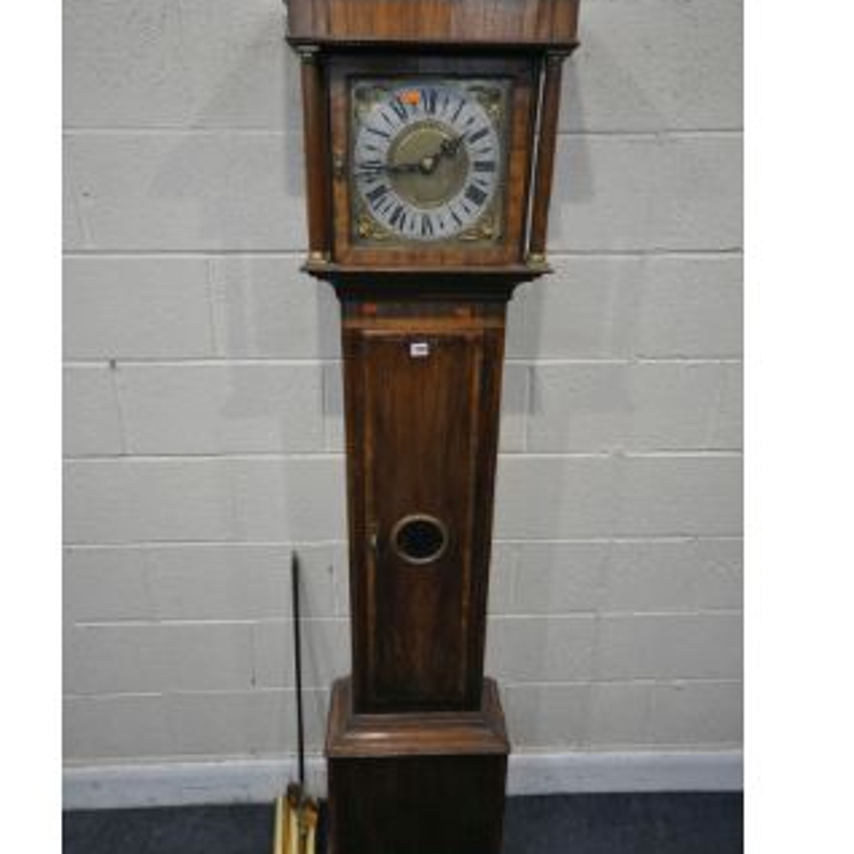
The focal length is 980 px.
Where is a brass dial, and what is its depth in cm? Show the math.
Position in the image: (428, 159)
Opposite edges: (414, 240), (439, 79)
Apparent span = √((439 − 414)² + (240 − 79)²) = 163 px
True span ≈ 30.6 cm
Distance from the camera = focal length × true span ÷ apparent span = 980 × 30.6 ÷ 163 = 184.0 cm
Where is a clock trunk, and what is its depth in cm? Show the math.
Position in the image: (420, 498)
Opposite edges: (420, 707), (425, 304)
Apparent span = √((425 − 420)² + (707 − 304)²) = 403 px
True span ≈ 84.3 cm
Distance from the camera = focal length × true span ÷ apparent span = 980 × 84.3 ÷ 403 = 205.0 cm
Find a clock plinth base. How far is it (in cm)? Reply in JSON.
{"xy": [414, 793], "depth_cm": 229.4}
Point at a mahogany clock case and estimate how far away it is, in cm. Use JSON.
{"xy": [428, 361], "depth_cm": 195.3}
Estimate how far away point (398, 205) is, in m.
1.866
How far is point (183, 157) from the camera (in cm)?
215.0
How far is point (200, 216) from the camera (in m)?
2.187
